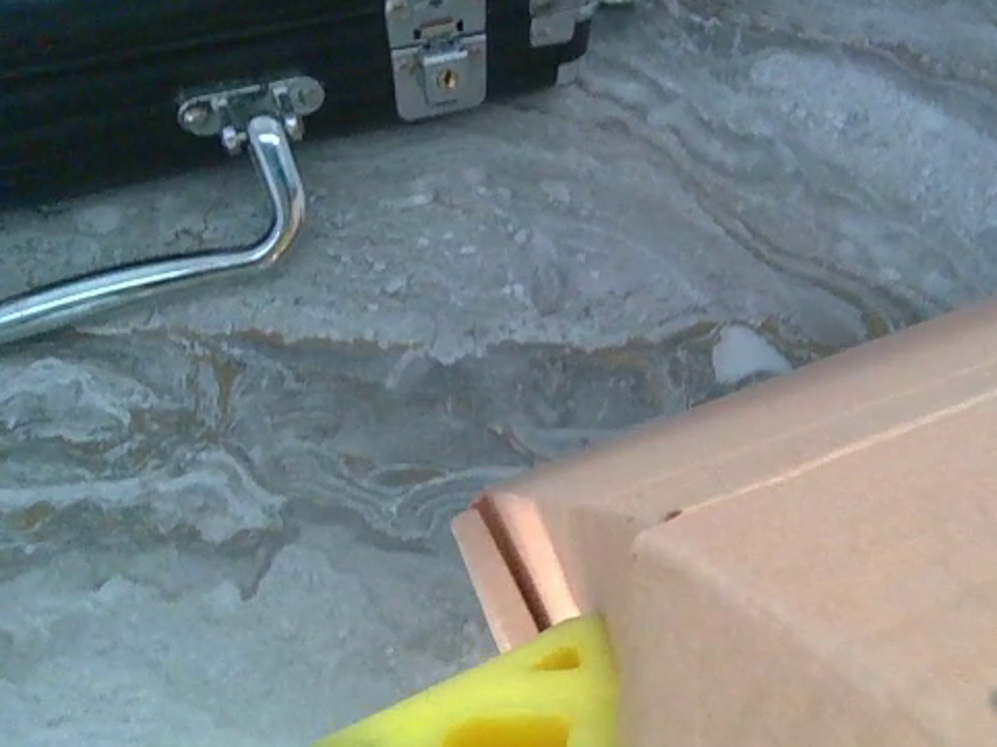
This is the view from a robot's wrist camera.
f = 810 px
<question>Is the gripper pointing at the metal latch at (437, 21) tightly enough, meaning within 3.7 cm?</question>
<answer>no</answer>
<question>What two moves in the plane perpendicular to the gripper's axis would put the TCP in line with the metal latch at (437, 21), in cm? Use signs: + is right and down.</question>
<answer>-4.8, -6.1</answer>
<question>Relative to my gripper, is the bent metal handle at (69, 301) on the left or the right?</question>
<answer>left</answer>
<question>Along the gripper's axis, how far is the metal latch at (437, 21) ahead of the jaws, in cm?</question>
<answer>16.1</answer>
